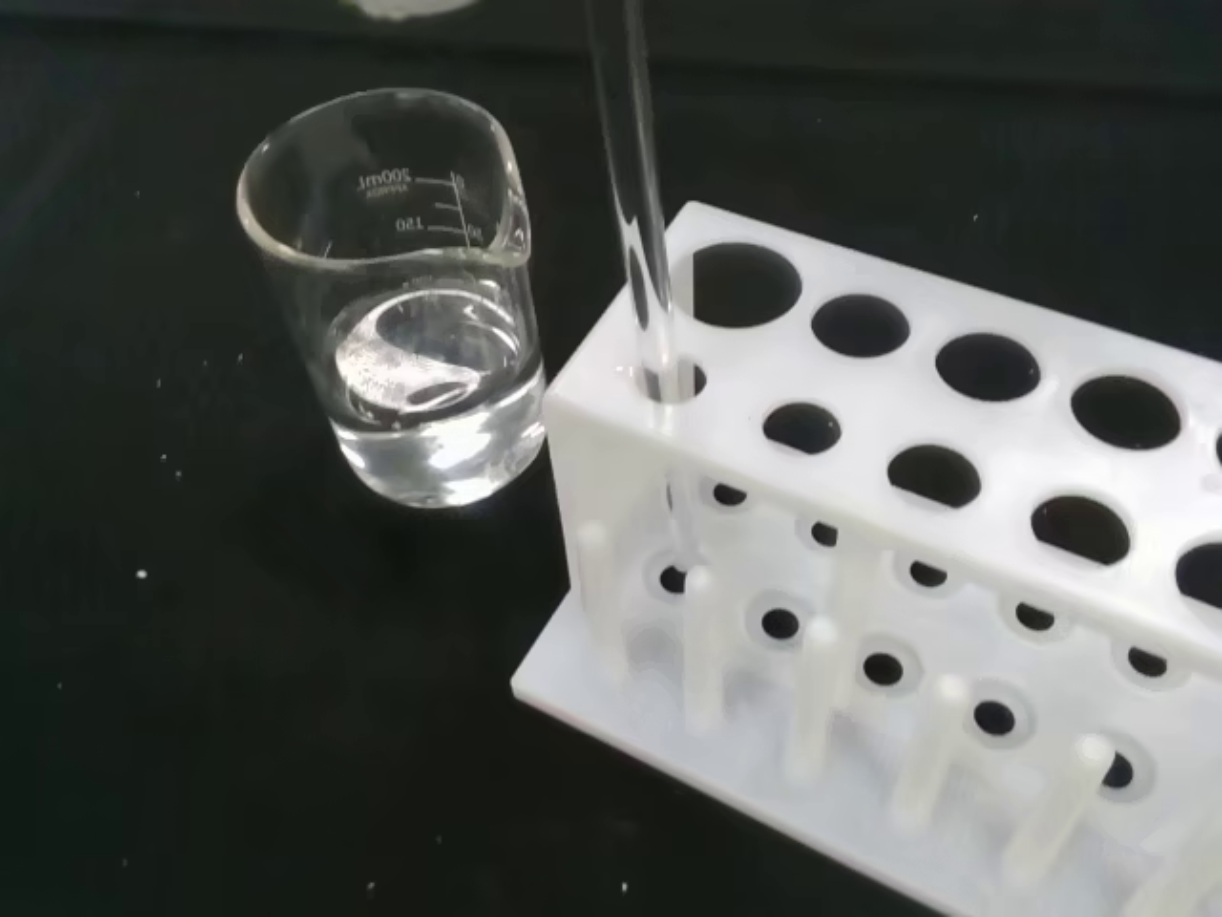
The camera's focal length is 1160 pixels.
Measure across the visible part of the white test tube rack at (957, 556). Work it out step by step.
Physical span ~ 13.4 cm
Edges: (823, 853), (994, 294)
Span in pixels = sqrt((994 - 823)**2 + (853 - 294)**2) = 585 px
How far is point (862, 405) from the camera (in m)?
0.243
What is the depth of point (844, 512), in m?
0.229
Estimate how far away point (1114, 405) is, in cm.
24.9
